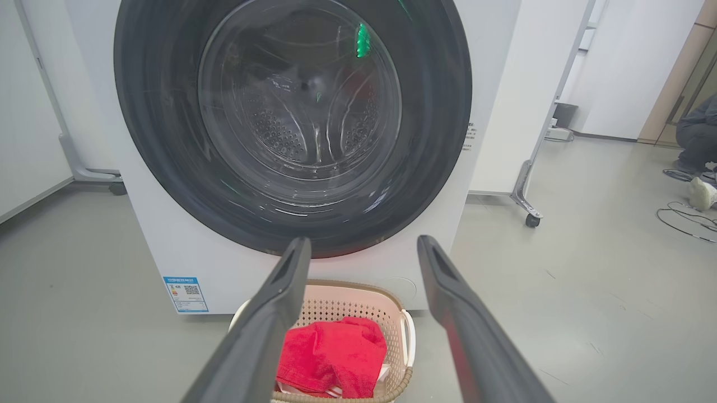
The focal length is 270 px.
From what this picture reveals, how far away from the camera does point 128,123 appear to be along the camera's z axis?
15.64 inches

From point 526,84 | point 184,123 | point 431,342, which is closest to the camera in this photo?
point 184,123

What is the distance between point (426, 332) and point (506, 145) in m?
0.875

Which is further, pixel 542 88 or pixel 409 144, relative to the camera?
pixel 542 88

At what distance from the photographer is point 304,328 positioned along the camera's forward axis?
0.503 meters

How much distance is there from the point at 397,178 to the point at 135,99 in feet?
1.342

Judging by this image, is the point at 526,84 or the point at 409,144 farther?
the point at 526,84

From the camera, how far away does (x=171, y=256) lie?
0.543m

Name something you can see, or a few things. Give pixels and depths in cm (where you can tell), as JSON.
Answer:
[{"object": "white washing machine", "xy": [478, 75]}, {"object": "cream basket", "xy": [347, 294], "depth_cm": 56.1}]

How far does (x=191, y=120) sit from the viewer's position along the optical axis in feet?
1.381

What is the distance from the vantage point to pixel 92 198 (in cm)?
90.1

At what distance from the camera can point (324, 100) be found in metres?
0.463

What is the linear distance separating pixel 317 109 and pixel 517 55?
0.908 metres

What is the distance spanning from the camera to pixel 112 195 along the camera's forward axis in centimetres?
93.4

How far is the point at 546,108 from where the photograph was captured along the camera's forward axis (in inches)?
42.38

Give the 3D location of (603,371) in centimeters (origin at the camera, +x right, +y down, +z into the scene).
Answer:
(64.5, 41.9, 68.7)

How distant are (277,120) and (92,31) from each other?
0.872 feet

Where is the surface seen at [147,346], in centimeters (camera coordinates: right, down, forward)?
(-42.0, 26.3, 52.1)
